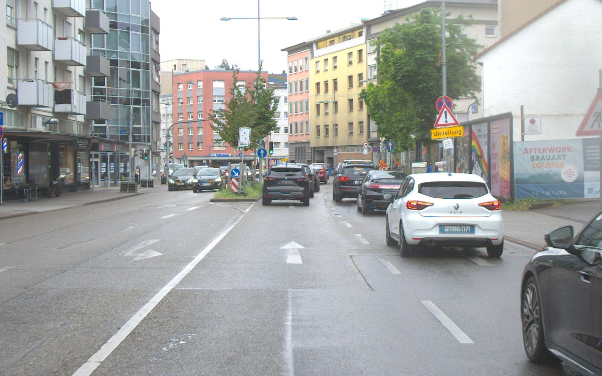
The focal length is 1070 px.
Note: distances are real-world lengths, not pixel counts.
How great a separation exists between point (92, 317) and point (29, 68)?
42722 mm

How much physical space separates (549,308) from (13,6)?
43875 mm

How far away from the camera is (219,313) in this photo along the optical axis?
11081 millimetres

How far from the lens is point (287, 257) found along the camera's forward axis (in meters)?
18.2

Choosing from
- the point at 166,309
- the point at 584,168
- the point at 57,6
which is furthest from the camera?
the point at 57,6

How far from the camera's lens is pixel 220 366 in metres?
8.22

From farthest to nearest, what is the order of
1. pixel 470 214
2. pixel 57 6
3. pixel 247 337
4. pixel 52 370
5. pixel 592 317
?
1. pixel 57 6
2. pixel 470 214
3. pixel 247 337
4. pixel 52 370
5. pixel 592 317

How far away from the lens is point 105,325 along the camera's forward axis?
1018cm

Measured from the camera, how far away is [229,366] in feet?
27.3

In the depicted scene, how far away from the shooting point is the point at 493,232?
1748cm

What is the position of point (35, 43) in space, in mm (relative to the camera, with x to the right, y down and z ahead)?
(-12348, -6559, 50294)

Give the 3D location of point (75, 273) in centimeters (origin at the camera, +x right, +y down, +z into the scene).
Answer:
(-319, 126, 1531)

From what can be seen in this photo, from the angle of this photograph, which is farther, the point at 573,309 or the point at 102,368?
the point at 102,368

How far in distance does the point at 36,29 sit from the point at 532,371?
1781 inches

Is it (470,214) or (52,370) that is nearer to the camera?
(52,370)

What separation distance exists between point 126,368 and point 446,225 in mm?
10024

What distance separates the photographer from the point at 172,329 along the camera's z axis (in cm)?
1006

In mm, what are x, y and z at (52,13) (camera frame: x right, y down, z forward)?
(-12808, -8808, 55780)

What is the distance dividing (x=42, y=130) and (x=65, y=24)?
1291 centimetres

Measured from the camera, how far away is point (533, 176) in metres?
33.1

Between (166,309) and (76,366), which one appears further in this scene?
(166,309)

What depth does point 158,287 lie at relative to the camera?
43.9 feet

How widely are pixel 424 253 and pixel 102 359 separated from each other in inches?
396
